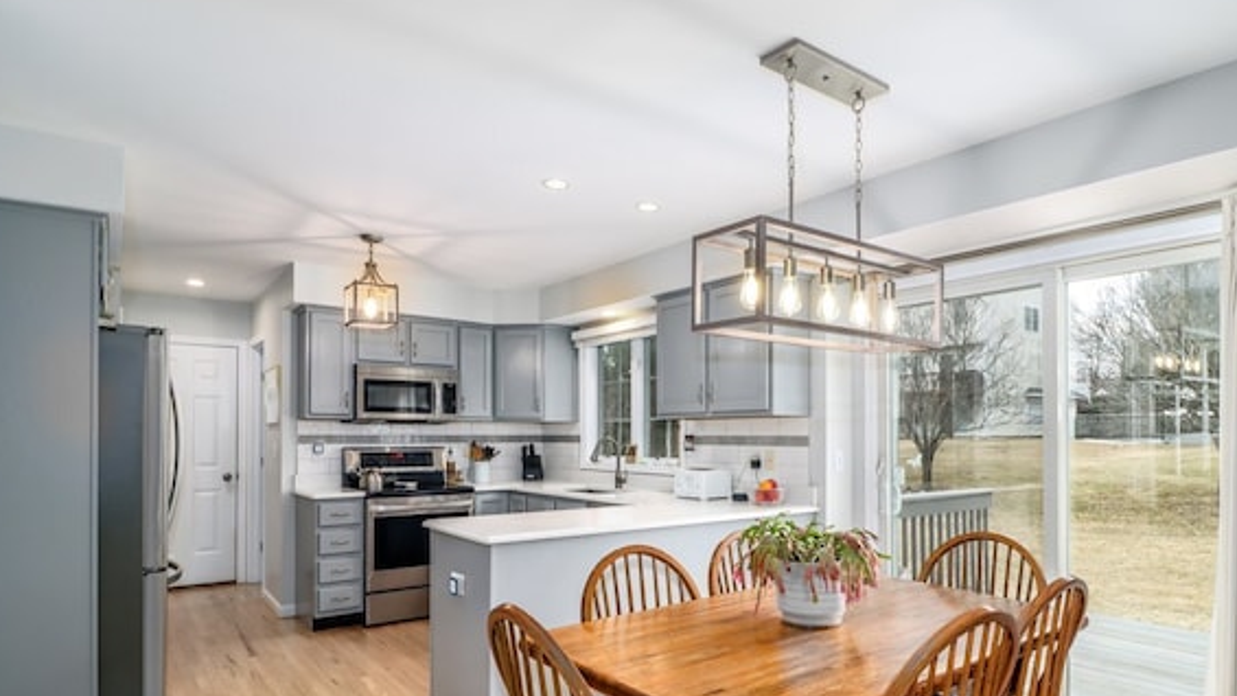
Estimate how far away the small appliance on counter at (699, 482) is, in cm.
435.2
